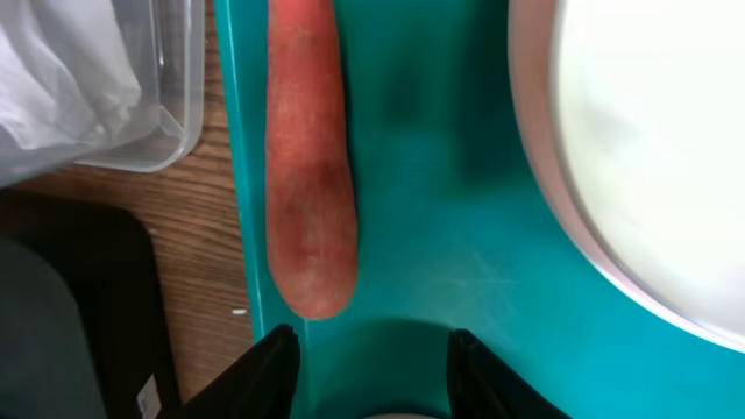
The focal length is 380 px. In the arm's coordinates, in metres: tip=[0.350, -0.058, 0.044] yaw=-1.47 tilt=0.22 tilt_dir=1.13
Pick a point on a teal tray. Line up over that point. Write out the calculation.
Teal tray: pixel (472, 262)
Where the gripper would land: (395, 260)
Error right in the image ≈ 0.027 m
Error up in the image ≈ 0.001 m
Image right, in the arm's axes = (cos(yaw), sin(yaw)) = (cos(-1.47), sin(-1.47)) = (0.101, -0.995)
Image up, in the arm's axes = (-sin(yaw), cos(yaw)) = (0.995, 0.101)
Move = error right * image right + error up * image up = 0.027 * (0.101, -0.995) + 0.001 * (0.995, 0.101) = (0.004, -0.027) m
Goal = tip + move = (0.350, -0.058) + (0.004, -0.027) = (0.354, -0.085) m
Distance to move = sqrt(0.004^2 + (-0.027)^2) = 0.027 m
Lined up before the move (within 0.02 m)? 0.027 >= 0.02, so no
